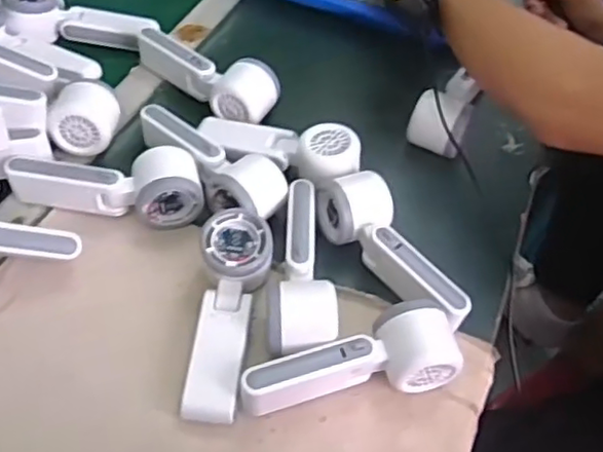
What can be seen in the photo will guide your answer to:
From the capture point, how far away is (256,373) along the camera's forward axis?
45.9 centimetres

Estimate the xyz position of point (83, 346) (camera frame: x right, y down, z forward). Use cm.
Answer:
(-17.5, 9.7, 51.6)

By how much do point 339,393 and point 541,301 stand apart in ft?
1.589

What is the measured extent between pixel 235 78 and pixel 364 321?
0.927 feet

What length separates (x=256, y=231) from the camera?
20.62 inches

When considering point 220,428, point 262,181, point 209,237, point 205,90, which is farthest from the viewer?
point 205,90

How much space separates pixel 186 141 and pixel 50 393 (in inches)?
9.80

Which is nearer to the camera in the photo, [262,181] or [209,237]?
[209,237]

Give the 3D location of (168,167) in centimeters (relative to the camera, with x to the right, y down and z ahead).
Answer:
(-11.9, -5.2, 57.8)

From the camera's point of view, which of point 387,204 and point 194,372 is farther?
point 387,204

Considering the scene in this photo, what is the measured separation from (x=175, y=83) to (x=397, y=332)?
369mm

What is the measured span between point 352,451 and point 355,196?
0.219 m

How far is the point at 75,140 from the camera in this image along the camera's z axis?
59.9cm

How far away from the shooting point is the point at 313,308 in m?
0.493

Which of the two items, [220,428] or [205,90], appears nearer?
[220,428]

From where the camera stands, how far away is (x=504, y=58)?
54.2 cm

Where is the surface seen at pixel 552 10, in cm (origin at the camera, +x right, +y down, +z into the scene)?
(30.2, -25.9, 77.3)

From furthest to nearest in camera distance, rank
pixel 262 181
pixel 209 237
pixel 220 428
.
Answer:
1. pixel 262 181
2. pixel 209 237
3. pixel 220 428

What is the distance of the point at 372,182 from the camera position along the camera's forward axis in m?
0.582

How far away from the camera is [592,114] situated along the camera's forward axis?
1.621 feet

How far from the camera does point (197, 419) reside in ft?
1.515

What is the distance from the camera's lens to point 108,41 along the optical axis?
725 mm

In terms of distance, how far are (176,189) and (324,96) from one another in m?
0.314
